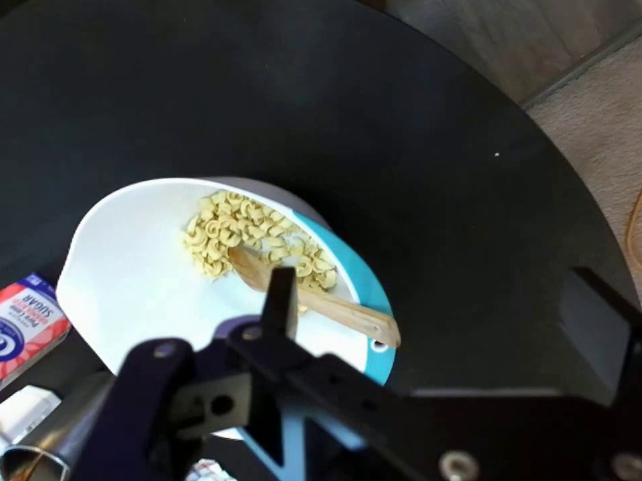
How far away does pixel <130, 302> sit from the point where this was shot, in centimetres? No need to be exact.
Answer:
I'd say 55 cm.
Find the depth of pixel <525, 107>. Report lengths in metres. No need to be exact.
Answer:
1.19 m.
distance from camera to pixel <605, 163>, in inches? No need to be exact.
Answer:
Somewhere near 47 in.
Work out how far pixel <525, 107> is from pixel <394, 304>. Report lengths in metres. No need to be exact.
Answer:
Around 0.84 m, point to point.
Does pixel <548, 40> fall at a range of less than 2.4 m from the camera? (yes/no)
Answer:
yes
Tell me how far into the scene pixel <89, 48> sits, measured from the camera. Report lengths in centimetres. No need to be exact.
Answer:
Somewhere near 55 cm.
